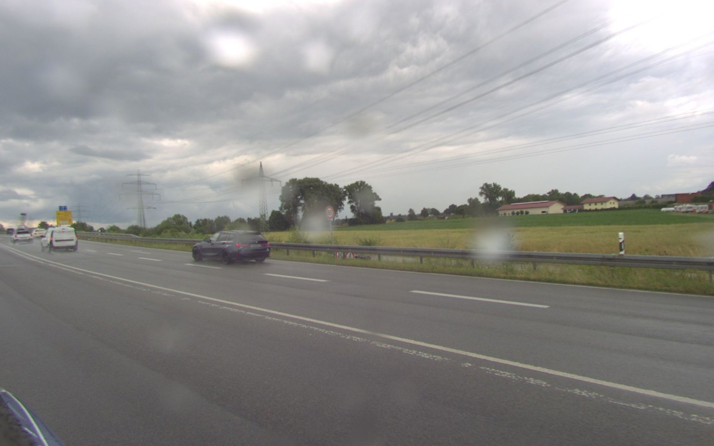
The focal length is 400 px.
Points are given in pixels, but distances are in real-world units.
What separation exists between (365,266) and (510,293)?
282 inches

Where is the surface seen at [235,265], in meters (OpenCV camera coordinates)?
(-4.95, 1.69, 16.03)

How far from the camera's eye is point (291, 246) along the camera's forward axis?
1592cm

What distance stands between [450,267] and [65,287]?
450 inches

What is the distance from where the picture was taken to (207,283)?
11320mm

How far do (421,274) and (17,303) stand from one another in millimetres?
10614

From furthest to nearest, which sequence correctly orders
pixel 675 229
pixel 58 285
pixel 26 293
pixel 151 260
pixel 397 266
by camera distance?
pixel 675 229, pixel 151 260, pixel 397 266, pixel 58 285, pixel 26 293

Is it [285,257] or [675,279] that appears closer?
[675,279]

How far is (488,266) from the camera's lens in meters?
13.2

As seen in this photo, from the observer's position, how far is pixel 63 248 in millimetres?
25945

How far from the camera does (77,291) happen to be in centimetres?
995

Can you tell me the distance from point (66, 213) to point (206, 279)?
77.8 metres

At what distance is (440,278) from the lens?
38.5 feet

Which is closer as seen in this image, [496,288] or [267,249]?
[496,288]

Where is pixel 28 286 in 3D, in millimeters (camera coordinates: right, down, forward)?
(-9274, 1740, 10953)

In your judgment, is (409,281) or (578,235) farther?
(578,235)

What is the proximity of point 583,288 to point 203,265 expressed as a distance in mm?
13895

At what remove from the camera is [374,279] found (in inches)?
466

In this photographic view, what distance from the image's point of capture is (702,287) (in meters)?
9.14

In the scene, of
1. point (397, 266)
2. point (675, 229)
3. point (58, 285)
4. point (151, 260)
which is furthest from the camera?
point (675, 229)

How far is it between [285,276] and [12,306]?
6771mm

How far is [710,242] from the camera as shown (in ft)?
92.3

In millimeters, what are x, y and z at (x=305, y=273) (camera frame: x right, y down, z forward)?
(-1752, 1673, 13412)
